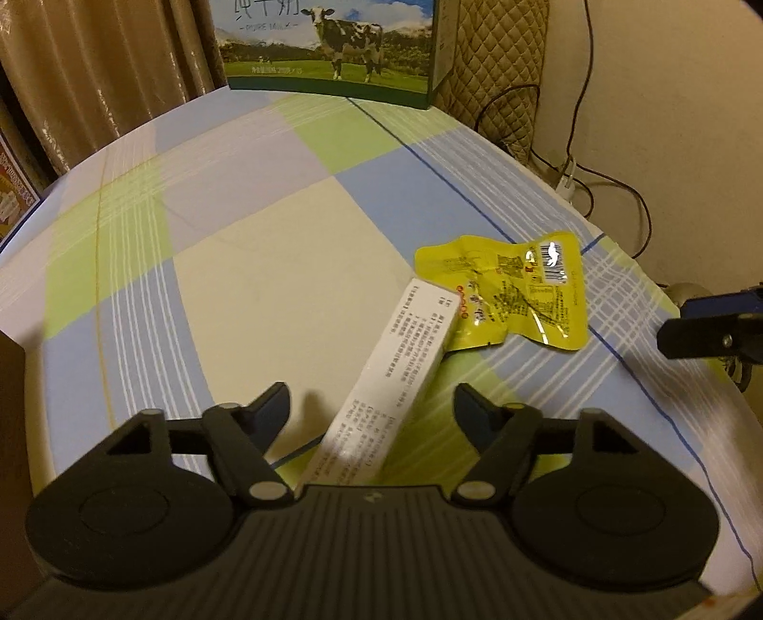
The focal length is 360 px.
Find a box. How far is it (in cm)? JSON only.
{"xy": [390, 52], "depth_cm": 29.0}
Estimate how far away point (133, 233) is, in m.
0.25
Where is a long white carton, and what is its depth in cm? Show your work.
Pixel: (406, 356)
Endpoints: (356, 381), (409, 410)
Size in pixels = √((409 - 356)² + (410 - 381)²) = 60 px
Real size ≈ 2.5 cm
Distance = focal length · real size / size in pixels = 360 · 2.5 / 60 = 15.0 cm
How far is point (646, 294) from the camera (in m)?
0.21
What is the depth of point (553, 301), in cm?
19.5
